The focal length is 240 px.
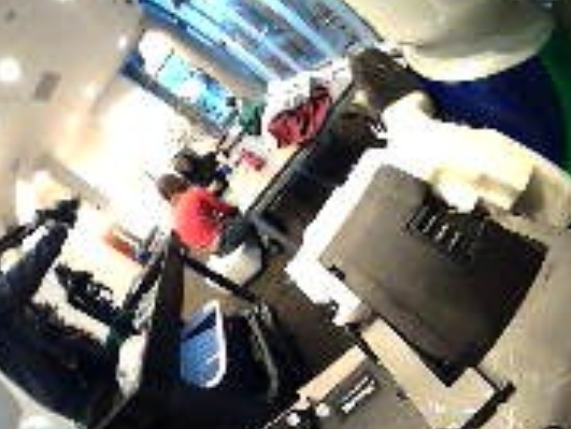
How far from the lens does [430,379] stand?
255mm

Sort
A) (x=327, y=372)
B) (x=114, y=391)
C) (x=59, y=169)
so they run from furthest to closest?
(x=59, y=169) > (x=114, y=391) > (x=327, y=372)

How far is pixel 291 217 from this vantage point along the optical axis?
2112mm

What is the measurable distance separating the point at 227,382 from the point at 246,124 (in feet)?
6.68

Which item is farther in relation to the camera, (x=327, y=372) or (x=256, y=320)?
(x=256, y=320)

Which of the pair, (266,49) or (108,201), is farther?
(108,201)

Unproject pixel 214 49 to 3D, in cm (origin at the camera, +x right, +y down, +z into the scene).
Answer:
(-144.7, -375.5, 476.0)

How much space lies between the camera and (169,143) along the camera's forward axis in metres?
5.32

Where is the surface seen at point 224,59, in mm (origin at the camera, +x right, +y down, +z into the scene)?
(-1244, -3517, 4863)

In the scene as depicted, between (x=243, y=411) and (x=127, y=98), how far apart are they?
251.72 inches

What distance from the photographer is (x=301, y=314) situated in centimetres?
137.0

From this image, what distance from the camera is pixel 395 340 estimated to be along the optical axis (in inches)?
12.94

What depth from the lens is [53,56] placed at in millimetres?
2633

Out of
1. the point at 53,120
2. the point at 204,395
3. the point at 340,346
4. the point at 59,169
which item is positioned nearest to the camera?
the point at 204,395

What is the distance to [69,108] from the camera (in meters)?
3.67

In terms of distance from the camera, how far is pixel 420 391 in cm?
25.2

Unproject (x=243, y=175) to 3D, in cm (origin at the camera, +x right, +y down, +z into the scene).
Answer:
(-28.5, -27.3, 167.9)

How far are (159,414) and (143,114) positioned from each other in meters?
6.15

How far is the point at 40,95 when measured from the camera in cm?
285.2

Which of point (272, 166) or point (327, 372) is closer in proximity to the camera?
point (327, 372)

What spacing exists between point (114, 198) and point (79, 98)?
2.52m

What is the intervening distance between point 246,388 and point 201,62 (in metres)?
5.94

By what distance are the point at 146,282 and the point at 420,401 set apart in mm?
1259
